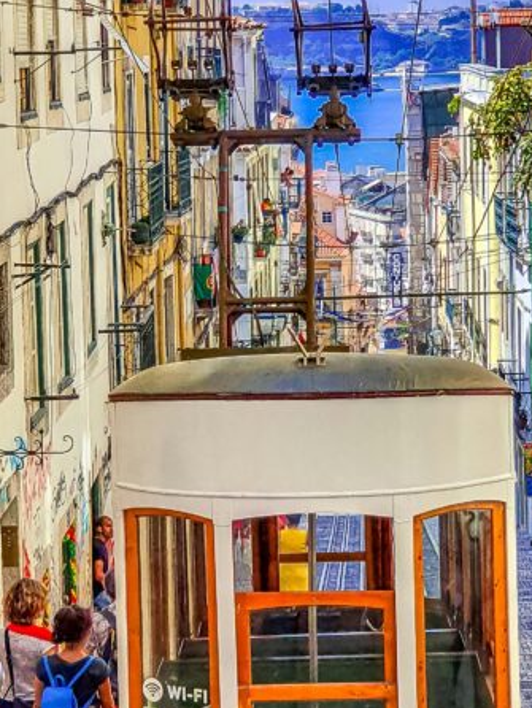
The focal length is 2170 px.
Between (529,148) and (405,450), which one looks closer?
(405,450)

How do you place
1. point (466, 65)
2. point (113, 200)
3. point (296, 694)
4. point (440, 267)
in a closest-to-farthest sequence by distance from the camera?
point (296, 694) → point (113, 200) → point (466, 65) → point (440, 267)

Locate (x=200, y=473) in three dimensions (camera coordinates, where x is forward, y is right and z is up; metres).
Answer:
(8.18, -0.25, -0.45)

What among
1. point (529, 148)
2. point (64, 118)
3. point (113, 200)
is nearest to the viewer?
point (64, 118)

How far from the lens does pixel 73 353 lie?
22.8 metres

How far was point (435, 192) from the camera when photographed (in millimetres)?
66743

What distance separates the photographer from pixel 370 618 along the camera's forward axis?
8.06m

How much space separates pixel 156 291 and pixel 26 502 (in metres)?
13.9

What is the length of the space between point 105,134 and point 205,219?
16384 millimetres

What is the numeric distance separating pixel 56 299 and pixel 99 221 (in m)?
4.30

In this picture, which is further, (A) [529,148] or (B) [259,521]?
(A) [529,148]

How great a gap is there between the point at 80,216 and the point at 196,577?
626 inches

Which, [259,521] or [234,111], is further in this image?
[234,111]

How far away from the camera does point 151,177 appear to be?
99.2ft

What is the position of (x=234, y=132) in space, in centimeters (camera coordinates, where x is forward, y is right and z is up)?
(929, -13, 94)

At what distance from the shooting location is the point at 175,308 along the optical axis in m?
36.0

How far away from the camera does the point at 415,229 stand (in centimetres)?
6886

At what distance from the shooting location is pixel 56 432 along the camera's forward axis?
21103mm

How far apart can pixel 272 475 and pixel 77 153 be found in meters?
15.8

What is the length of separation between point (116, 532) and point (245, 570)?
0.59 m

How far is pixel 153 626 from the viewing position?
824cm

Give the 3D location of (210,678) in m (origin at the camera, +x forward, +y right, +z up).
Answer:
(8.09, -0.21, -1.22)

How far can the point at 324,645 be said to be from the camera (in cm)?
813
